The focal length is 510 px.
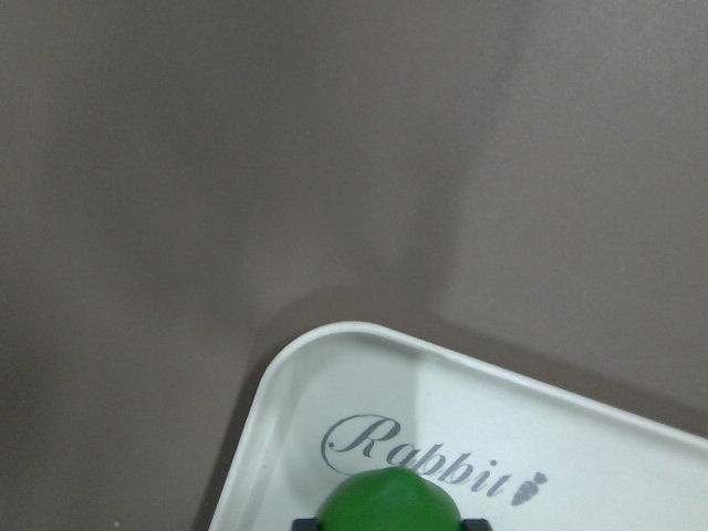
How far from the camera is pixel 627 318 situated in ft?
0.646

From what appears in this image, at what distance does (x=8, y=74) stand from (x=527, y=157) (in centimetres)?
18.8

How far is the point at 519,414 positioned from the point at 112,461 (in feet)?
0.531

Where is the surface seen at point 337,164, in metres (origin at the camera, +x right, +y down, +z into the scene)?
(-0.006, -0.038, 0.187)

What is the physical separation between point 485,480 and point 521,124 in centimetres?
13.7

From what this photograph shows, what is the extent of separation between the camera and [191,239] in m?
0.191

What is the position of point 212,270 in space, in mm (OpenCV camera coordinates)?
(-53, 1, 193)

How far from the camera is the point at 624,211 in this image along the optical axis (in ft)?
0.625

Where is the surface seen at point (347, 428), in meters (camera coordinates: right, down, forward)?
(-0.003, 0.062, 0.201)

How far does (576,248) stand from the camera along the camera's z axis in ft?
0.632

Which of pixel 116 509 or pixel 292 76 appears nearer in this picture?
pixel 292 76

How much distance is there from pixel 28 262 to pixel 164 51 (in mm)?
93

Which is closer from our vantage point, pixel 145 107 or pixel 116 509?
pixel 145 107

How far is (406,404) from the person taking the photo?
199 mm

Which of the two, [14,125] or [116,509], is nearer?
[14,125]

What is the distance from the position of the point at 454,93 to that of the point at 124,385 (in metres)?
0.166

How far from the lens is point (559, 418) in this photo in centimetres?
19.9

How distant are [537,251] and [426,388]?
0.067 metres

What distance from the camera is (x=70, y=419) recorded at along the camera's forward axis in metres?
0.202

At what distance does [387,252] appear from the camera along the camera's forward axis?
0.632ft

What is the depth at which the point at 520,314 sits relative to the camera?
0.644 feet
